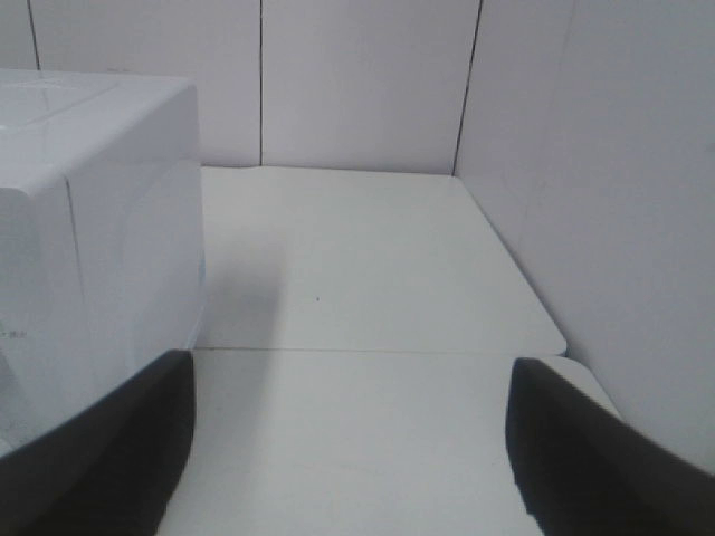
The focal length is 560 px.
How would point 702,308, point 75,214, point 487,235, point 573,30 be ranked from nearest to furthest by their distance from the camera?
point 75,214 → point 702,308 → point 573,30 → point 487,235

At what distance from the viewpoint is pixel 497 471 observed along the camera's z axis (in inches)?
17.24

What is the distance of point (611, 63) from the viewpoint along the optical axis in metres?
0.538

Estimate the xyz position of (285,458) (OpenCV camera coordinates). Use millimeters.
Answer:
(-56, 164, 435)

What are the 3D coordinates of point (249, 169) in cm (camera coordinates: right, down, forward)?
(-20.2, -14.5, 103.7)

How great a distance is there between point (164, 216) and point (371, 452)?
0.245 meters

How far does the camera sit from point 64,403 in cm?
27.3

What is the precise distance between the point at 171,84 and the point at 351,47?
1.749 feet

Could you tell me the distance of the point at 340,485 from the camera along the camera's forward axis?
1.362 feet

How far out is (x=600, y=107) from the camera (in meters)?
0.556

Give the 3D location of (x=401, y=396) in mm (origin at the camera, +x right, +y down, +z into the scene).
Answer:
(39, 137, 509)

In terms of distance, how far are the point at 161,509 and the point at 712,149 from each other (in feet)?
1.432

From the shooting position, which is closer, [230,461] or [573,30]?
[230,461]

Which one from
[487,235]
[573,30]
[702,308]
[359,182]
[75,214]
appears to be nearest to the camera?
[75,214]

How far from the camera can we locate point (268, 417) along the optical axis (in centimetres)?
47.4

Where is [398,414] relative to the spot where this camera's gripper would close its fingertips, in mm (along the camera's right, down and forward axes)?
(35, 115, 367)

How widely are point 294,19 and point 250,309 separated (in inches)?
20.13

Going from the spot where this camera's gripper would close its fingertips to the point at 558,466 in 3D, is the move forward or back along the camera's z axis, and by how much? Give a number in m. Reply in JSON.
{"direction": "back", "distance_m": 0.023}

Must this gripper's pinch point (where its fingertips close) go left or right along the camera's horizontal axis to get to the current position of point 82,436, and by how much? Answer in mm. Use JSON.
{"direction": "left", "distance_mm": 40}

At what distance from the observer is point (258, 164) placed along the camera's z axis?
102.9 cm

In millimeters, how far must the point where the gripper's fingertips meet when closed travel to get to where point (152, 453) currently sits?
44

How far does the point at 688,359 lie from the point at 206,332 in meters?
0.429

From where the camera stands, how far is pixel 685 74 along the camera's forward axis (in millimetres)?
436

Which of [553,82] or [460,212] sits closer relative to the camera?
[553,82]

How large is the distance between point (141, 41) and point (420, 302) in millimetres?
608

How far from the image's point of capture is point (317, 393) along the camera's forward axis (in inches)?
19.87

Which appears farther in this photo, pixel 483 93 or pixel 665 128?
pixel 483 93
